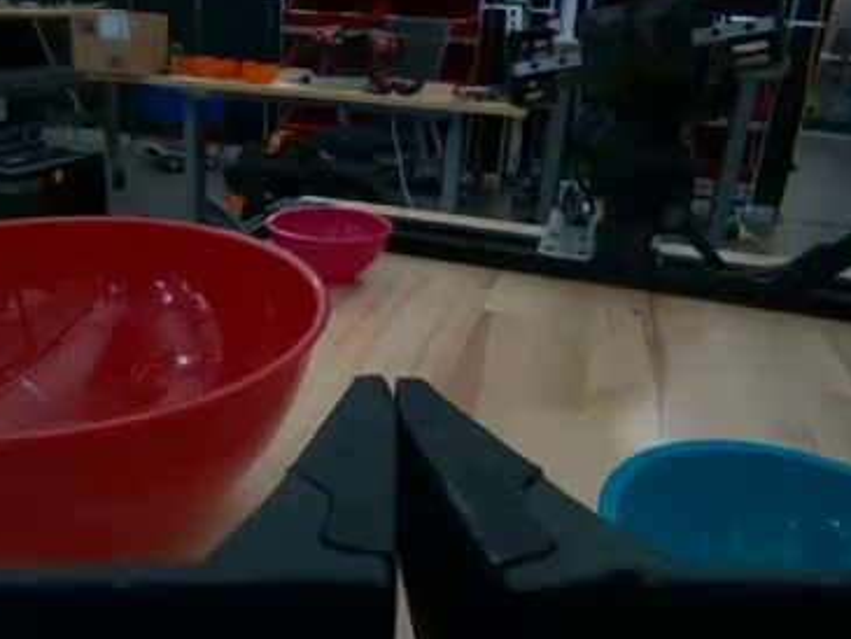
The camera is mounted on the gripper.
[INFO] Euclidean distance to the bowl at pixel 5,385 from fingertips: 14.2 inches.
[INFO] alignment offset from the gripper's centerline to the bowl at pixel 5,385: Left by 7.7 inches and down by 5.3 inches.
